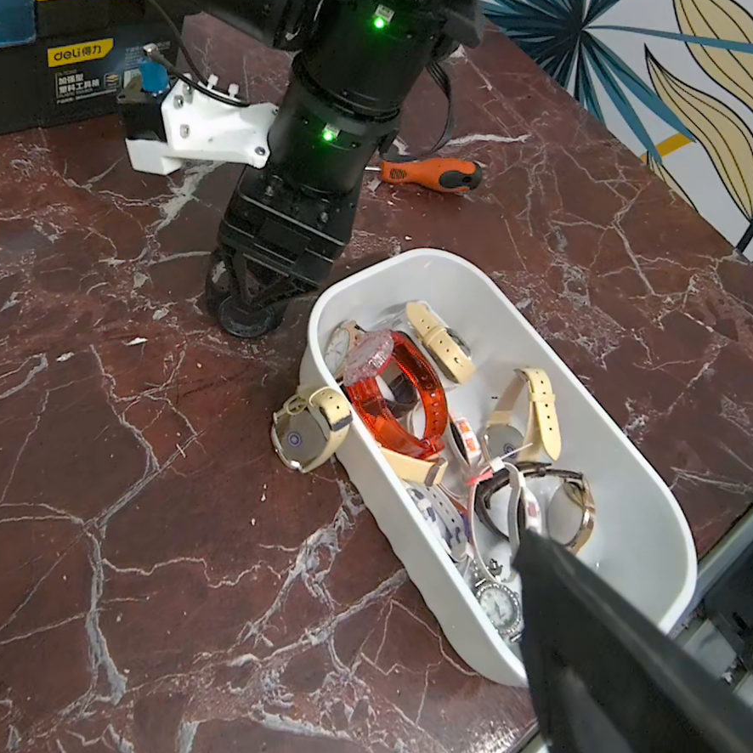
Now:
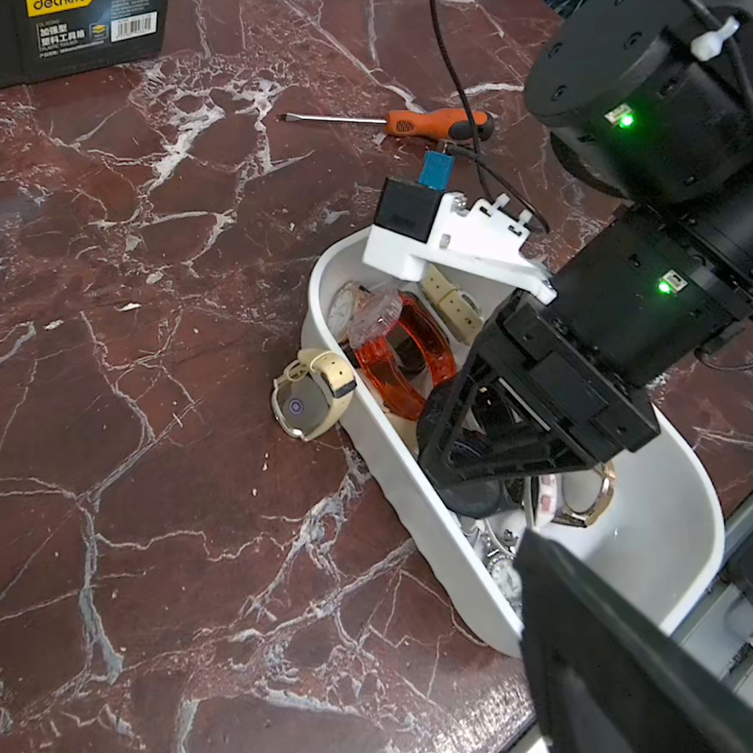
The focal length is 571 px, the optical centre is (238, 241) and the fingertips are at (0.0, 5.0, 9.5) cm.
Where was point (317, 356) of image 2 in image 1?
[316, 391]
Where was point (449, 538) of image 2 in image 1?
[440, 568]
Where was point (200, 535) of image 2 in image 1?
[201, 562]
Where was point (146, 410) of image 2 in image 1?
[151, 441]
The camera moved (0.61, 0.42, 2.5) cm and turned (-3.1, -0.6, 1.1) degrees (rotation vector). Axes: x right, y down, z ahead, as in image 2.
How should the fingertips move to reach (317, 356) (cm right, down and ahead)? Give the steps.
Same point in image 1: (316, 391)
Lens distortion: small
Corrected for the turn = (316, 391) rotated by (3.1, 0.6, -1.1) degrees = (324, 357)
Shift in x = 324 - 317 = 7 px, too small to triangulate
Depth: about 31.5 cm
Right of the camera: about 4.4 cm
Down from the camera: about 5.9 cm
From the fingertips = (right, down, depth) - fingertips = (4.4, 5.9, 31.5) - (0.0, 5.0, 9.5) = (4.4, 0.9, 22.0) cm
Would closing now pinch that exact spot? no
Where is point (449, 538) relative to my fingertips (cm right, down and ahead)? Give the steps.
Same point in image 1: (440, 568)
Lens distortion: small, but non-square pixels can throw off triangulation
Depth: about 29.3 cm
Right of the camera: about 10.8 cm
Down from the camera: about 14.3 cm
From the fingertips = (right, down, depth) - fingertips = (10.8, 14.3, 29.3) - (0.0, 5.0, 9.5) = (10.8, 9.3, 19.8) cm
Would closing now pinch that exact spot? no
